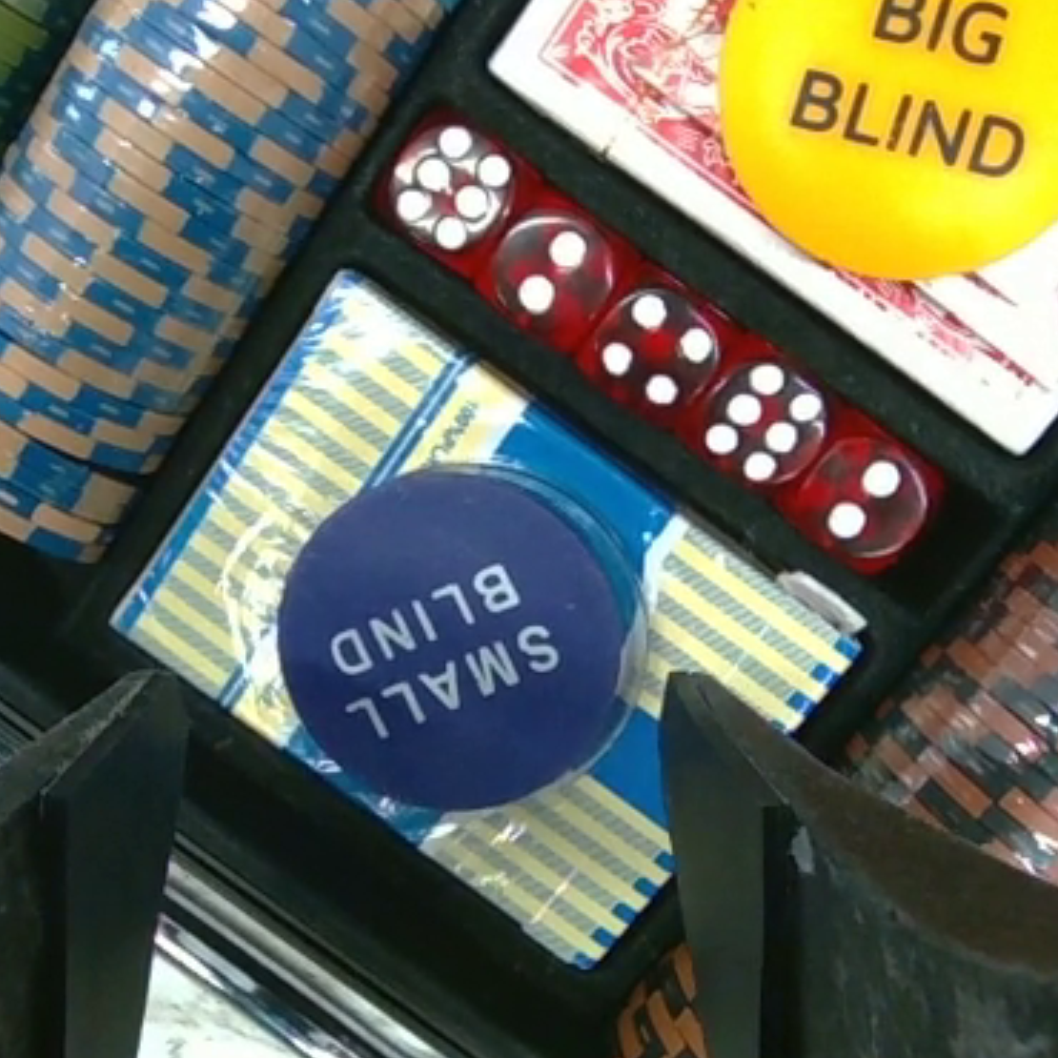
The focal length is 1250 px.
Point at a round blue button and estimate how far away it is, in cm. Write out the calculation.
Position in the image: (458, 613)
Endpoints: (300, 716), (622, 555)
Apparent span = √((622 - 300)² + (716 - 555)²) = 360 px
True span ≈ 5.1 cm
Distance from the camera = focal length × true span / apparent span = 1250 × 5.1 / 360 = 17.7 cm
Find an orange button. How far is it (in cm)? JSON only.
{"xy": [930, 50], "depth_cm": 14.9}
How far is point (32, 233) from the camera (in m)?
0.159
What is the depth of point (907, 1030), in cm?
6.5
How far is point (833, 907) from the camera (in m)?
0.079
